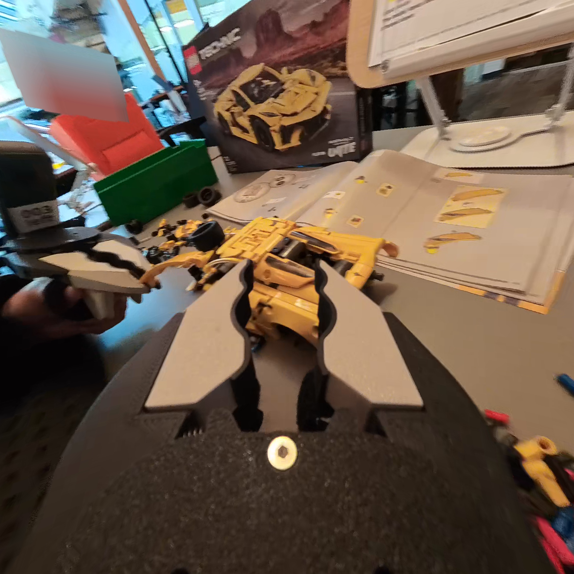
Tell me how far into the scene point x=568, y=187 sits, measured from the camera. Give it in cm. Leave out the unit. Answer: 24.7
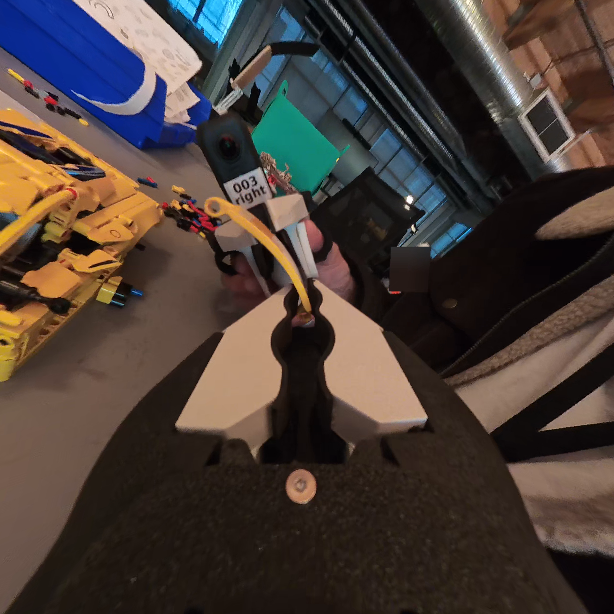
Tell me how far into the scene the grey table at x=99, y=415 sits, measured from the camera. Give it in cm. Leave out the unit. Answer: 13.4
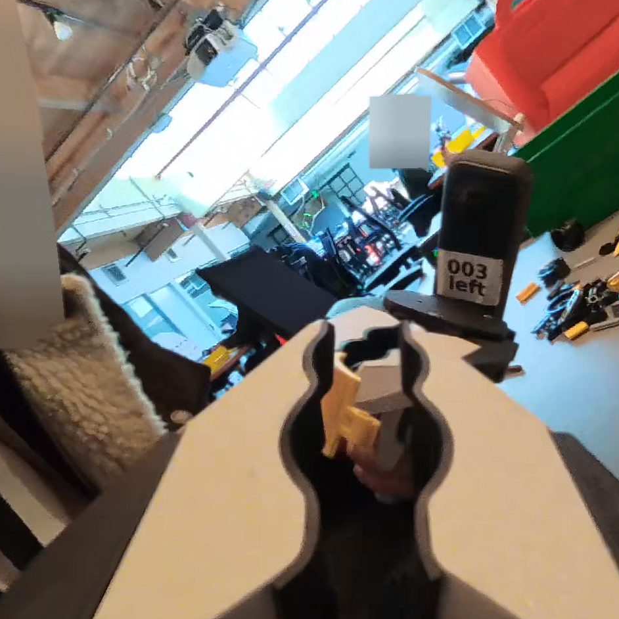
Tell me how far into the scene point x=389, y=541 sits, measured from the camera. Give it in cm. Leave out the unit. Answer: 28.3
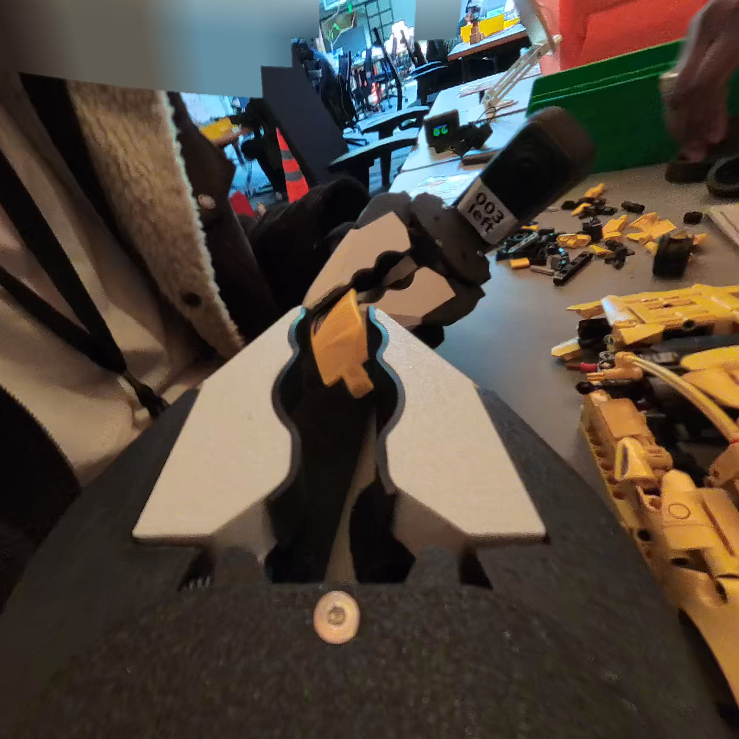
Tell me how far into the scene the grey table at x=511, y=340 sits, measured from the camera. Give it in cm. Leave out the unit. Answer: 31.5
